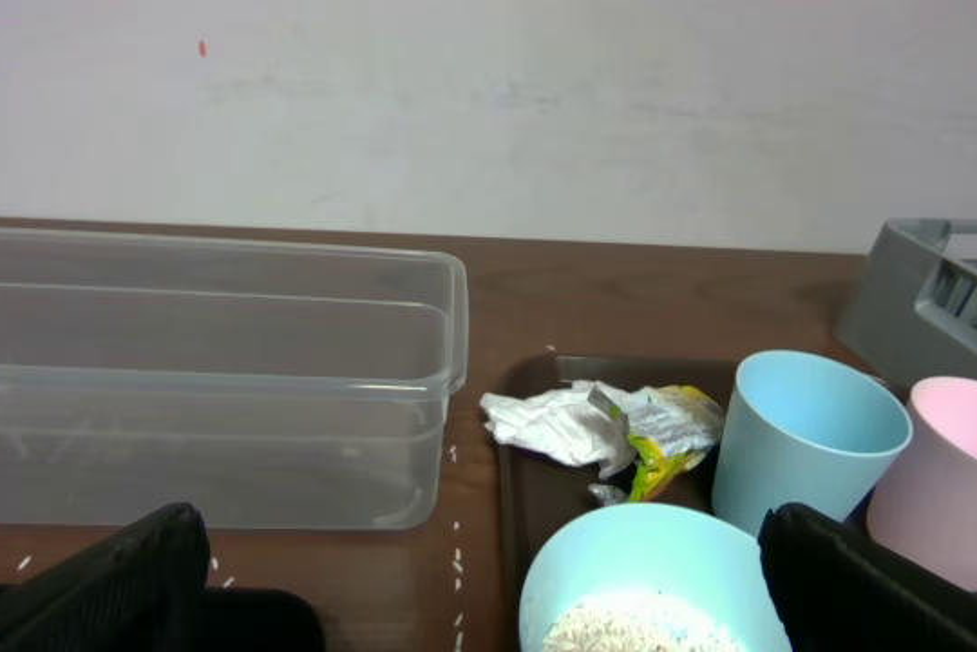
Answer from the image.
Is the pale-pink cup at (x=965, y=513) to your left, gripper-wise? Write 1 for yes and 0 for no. 0
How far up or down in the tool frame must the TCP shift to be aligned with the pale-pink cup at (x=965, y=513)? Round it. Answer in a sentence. The TCP, moving up or down in gripper coordinates to center on the pale-pink cup at (x=965, y=513), needs to go 11 centimeters down.
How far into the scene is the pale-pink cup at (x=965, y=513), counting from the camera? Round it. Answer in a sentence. The pale-pink cup at (x=965, y=513) is at a depth of 25 centimeters.
